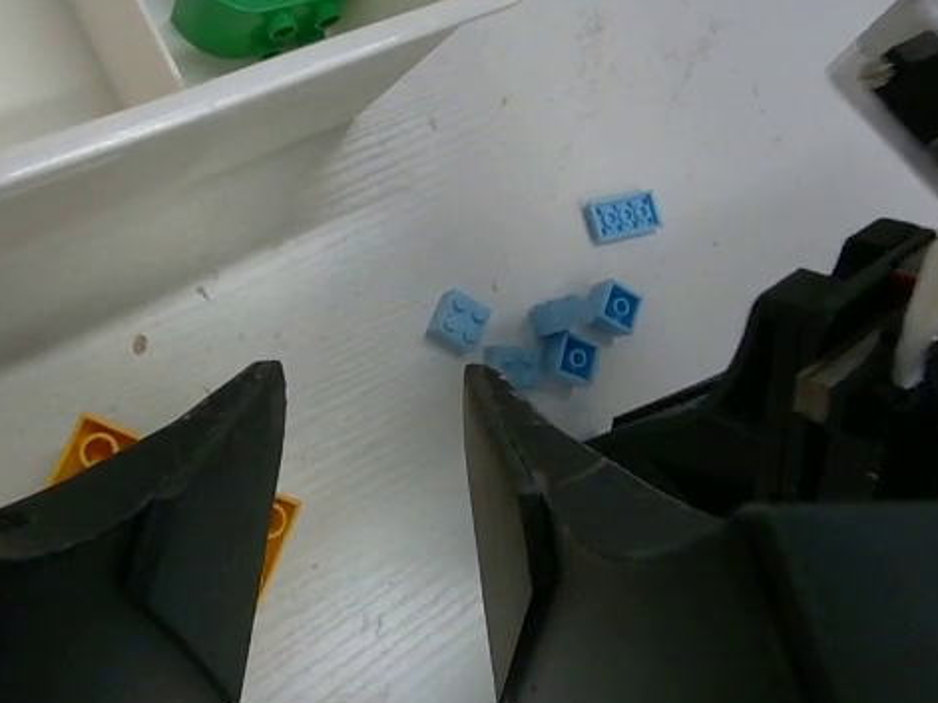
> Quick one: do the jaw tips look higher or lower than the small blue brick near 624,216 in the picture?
In the picture, the jaw tips appear lower than the small blue brick near 624,216.
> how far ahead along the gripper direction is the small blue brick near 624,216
The small blue brick near 624,216 is 13.7 centimetres ahead.
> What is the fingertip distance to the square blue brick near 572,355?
Something like 14.7 centimetres.
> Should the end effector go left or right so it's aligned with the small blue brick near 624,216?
Looks like right.
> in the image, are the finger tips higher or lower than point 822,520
In the image, the finger tips appear higher than point 822,520.
